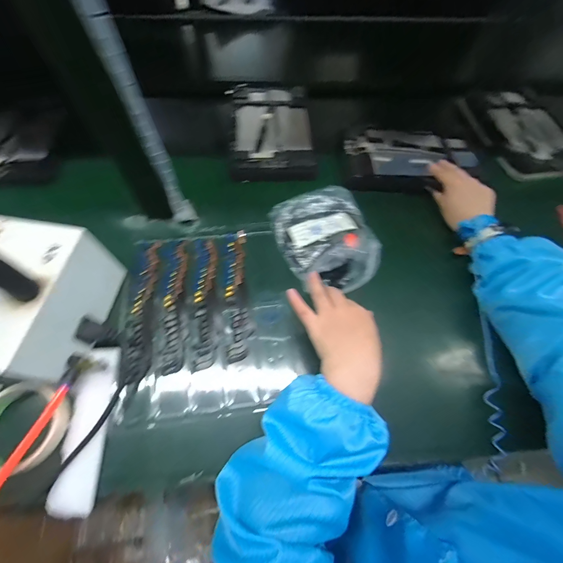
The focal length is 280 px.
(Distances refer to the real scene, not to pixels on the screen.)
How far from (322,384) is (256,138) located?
0.44 meters

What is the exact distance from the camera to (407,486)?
37.3 cm

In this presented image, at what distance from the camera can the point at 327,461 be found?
0.804 ft

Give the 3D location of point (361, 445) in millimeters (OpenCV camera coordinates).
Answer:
(68, 140, 239)

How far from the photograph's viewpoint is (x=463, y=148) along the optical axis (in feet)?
1.67

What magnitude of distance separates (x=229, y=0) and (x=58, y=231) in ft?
2.94

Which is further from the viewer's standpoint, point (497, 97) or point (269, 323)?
point (497, 97)

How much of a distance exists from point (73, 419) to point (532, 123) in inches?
37.34

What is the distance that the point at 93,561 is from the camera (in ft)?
2.13

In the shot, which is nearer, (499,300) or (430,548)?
(430,548)

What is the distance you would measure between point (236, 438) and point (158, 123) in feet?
3.42

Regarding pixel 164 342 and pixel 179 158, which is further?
pixel 179 158

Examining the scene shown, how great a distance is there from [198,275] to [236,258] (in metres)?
0.06

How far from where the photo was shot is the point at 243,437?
0.31m

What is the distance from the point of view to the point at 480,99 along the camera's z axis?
1.939 ft

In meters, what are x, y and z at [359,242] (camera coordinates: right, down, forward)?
(0.115, -0.057, 0.410)

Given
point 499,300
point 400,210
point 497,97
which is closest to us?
point 499,300

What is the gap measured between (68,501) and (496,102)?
3.242ft

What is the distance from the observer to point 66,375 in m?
0.31

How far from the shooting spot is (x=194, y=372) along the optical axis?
0.34m

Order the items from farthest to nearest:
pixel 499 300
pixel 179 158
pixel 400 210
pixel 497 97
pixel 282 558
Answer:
1. pixel 179 158
2. pixel 497 97
3. pixel 400 210
4. pixel 499 300
5. pixel 282 558

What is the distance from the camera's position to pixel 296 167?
1.562 ft

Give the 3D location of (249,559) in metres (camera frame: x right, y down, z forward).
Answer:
(-0.026, 0.225, 0.226)
